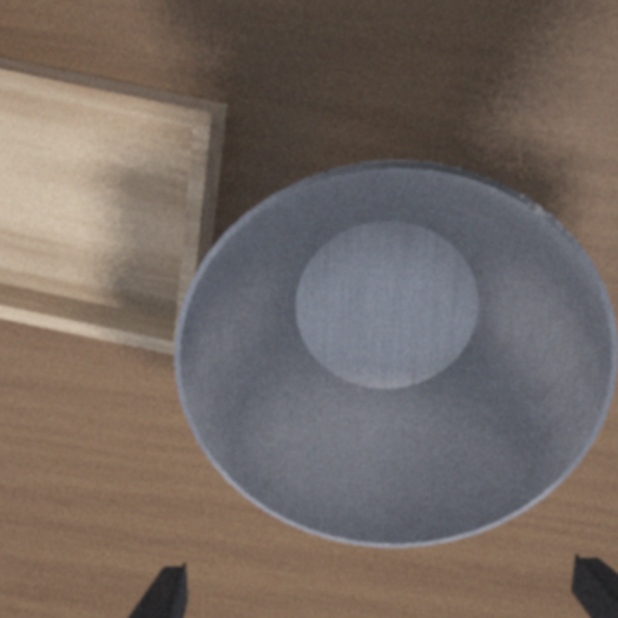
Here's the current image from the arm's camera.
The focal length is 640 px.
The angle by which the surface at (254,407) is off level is 62°.
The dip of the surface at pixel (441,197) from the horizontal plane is 58°.
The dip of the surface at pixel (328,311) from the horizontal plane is 0°.
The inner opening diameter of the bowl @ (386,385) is 10 cm.
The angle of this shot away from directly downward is 24°.
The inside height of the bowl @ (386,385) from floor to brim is 4 cm.
